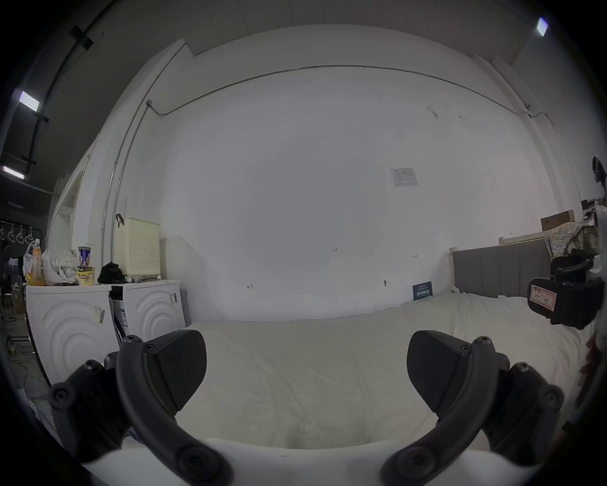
Let me know the depth of point (282, 284).
1) 42 feet 2) 9 feet 3) 4 feet 4) 19 feet
3
10 feet: is point (156, 157) farther than that from the camera?
1) No 2) Yes
1
What distance separates point (300, 139) from the camera?
1) 2 feet 2) 5 feet
2
depth of point (289, 142)
1) 1 foot 2) 2 feet 3) 10 feet 4) 5 feet
4
